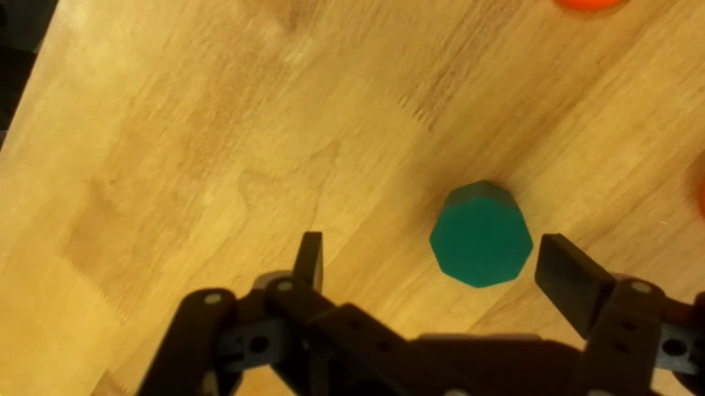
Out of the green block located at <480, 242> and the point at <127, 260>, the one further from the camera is the point at <127, 260>.
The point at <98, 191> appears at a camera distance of 26cm.
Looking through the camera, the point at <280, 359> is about 12cm away.
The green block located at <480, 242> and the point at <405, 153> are 6cm apart.
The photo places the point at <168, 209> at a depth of 25cm.
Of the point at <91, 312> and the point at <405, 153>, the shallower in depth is the point at <405, 153>.
